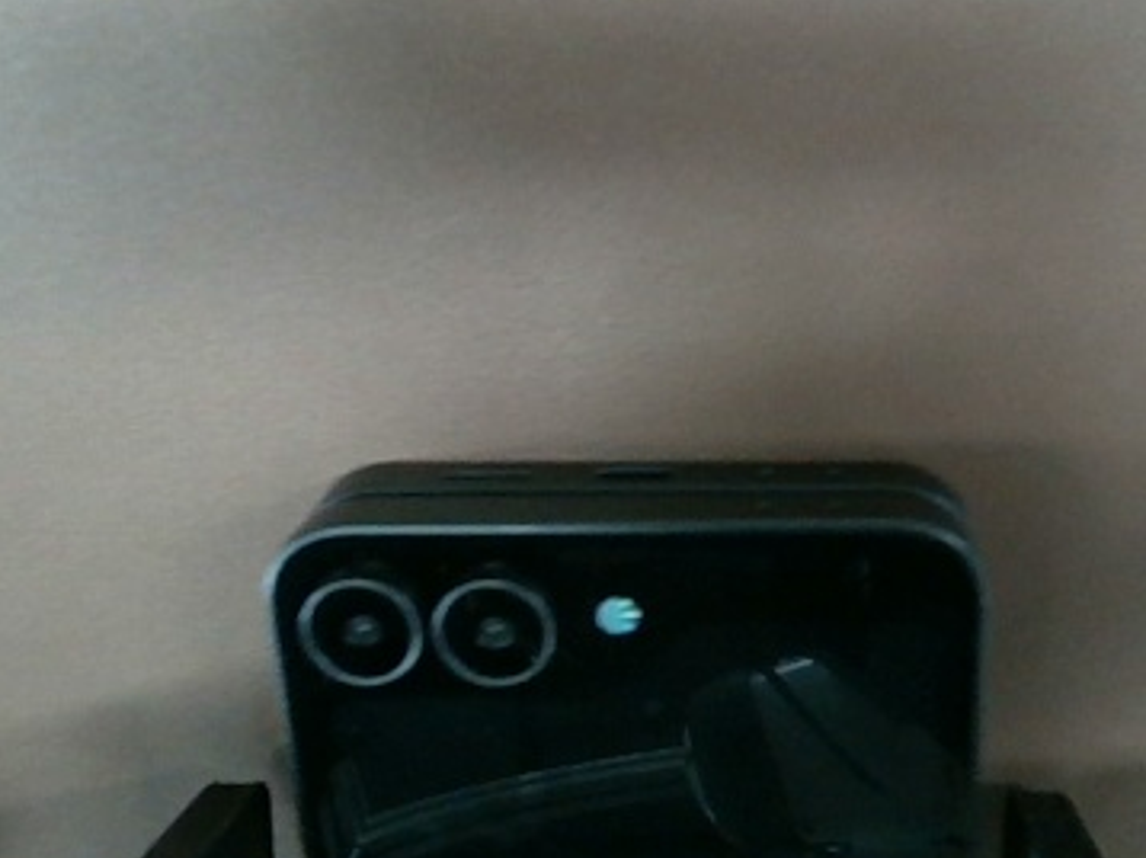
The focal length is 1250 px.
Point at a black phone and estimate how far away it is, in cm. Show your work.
Pixel: (635, 718)
Endpoints: (299, 784), (968, 784)
Apparent size = 968 − 299 = 669 px
Actual size ≈ 6.8 cm
Distance = focal length × actual size ÷ apparent size = 1250 × 6.8 ÷ 669 = 12.7 cm
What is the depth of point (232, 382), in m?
0.130
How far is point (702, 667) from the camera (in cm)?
12.1
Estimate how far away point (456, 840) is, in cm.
12.7
